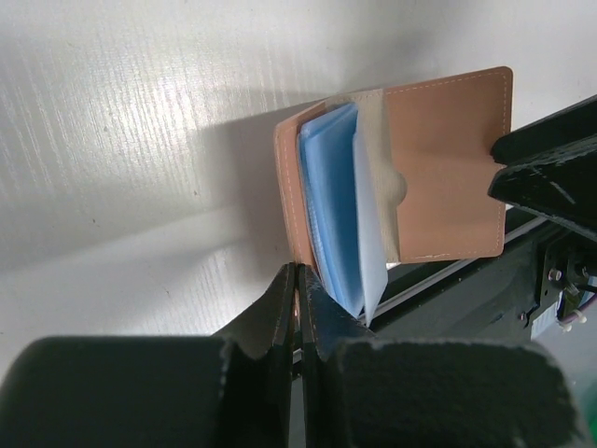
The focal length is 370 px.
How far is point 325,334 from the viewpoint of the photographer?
78 mm

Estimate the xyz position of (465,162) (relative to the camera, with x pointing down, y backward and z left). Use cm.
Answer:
(-3.4, -18.8, -8.8)

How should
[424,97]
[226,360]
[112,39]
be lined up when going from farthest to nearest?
[424,97] → [112,39] → [226,360]

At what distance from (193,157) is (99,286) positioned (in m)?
0.065

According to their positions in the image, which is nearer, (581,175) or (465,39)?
(581,175)

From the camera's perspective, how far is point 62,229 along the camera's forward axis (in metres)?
0.135

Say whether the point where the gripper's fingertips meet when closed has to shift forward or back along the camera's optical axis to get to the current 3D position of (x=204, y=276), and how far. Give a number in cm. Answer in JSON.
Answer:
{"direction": "forward", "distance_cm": 2.1}

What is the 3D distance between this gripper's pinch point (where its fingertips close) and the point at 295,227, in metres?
0.021

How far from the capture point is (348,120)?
0.514ft

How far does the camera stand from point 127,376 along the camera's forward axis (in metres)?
0.032

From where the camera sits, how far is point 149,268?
15.6cm

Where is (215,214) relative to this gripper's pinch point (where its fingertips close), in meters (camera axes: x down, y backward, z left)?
(-0.024, -0.017, 0.035)

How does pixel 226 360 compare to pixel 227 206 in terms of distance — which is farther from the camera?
pixel 227 206

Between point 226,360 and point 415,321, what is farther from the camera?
point 415,321

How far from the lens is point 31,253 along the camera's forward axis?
131 millimetres

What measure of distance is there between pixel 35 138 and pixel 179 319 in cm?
9.2

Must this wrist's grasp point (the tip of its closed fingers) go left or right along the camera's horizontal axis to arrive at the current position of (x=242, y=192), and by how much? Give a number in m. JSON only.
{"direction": "left", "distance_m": 0.023}

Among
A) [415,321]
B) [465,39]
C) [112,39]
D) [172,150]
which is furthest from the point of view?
[415,321]

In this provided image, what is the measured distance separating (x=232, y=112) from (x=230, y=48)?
0.084 ft

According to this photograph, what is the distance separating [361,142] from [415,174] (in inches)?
1.70

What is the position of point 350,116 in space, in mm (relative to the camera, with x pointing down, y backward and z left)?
(-49, -159, -23)

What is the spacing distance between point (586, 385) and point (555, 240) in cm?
34.1

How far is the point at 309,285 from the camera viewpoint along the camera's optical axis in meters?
0.116

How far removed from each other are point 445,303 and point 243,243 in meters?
0.180

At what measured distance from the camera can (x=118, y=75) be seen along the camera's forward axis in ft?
0.435

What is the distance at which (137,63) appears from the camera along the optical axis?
135 mm

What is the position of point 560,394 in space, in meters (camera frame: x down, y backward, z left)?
(0.014, -0.030, -0.022)
